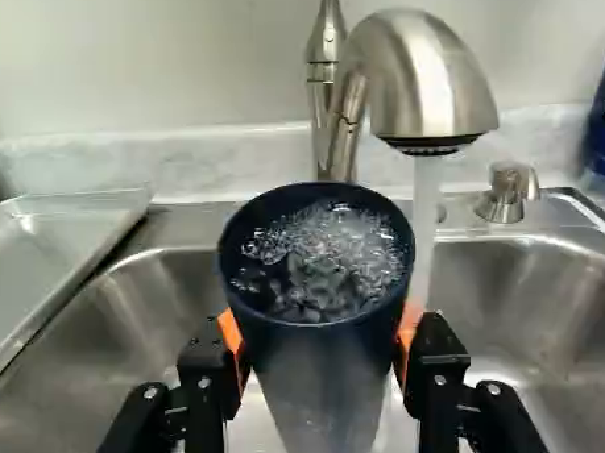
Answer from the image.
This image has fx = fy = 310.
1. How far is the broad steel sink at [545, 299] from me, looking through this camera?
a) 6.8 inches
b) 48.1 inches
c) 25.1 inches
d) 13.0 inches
d) 13.0 inches
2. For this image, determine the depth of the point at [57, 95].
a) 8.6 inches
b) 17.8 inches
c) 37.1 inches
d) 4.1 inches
b) 17.8 inches
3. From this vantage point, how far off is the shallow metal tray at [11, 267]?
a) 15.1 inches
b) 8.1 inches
a) 15.1 inches
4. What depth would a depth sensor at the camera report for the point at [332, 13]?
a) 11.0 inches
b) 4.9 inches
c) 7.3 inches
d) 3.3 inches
a) 11.0 inches
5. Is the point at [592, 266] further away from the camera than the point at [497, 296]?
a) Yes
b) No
b) No
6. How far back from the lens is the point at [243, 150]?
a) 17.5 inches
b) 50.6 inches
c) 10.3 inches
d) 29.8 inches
a) 17.5 inches
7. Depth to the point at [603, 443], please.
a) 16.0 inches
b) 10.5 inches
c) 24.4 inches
b) 10.5 inches
